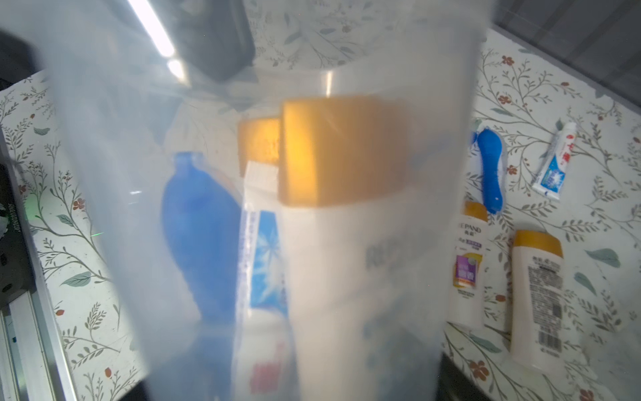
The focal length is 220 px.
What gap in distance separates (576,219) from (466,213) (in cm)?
13.9

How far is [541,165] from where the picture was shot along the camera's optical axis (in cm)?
28.2

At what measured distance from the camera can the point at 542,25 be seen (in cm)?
35.3

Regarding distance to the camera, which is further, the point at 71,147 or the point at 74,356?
the point at 71,147

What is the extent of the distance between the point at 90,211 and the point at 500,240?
0.496 meters

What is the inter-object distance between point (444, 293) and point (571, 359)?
123 millimetres

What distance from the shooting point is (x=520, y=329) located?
0.209 meters

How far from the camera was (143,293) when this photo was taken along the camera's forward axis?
0.244m

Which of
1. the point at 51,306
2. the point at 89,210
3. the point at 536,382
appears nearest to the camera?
the point at 536,382

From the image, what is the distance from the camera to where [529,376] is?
20.7cm

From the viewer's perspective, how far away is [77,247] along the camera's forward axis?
27.2 cm

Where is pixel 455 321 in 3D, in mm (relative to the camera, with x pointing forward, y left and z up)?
(210, -137, -109)

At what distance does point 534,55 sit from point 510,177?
213 mm

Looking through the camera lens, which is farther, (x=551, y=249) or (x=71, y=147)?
(x=71, y=147)

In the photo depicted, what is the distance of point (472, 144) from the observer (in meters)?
0.294

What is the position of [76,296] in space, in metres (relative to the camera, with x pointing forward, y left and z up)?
(0.252, 0.263, -0.105)

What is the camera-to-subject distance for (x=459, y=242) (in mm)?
230
